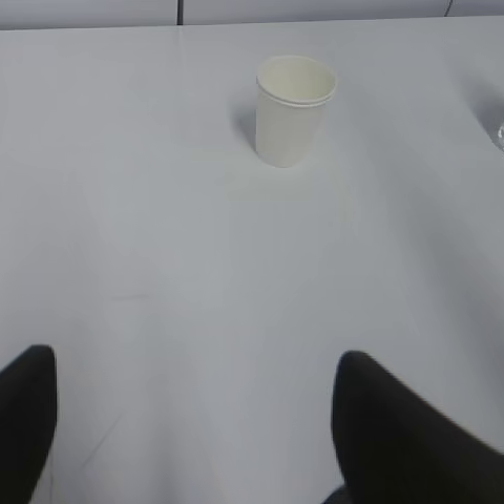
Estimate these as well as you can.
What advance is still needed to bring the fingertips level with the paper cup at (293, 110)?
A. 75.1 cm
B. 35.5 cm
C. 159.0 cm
B
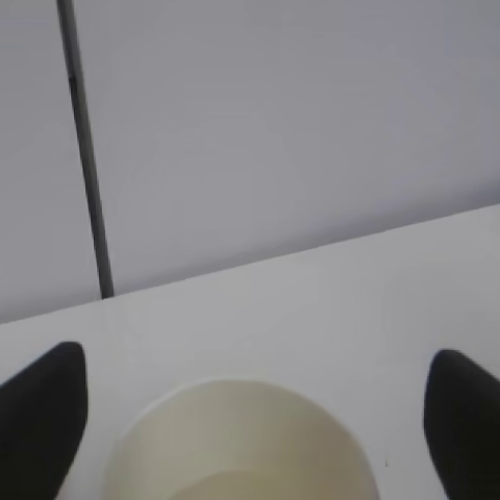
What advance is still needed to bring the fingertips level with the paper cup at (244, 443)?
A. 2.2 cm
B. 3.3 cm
B
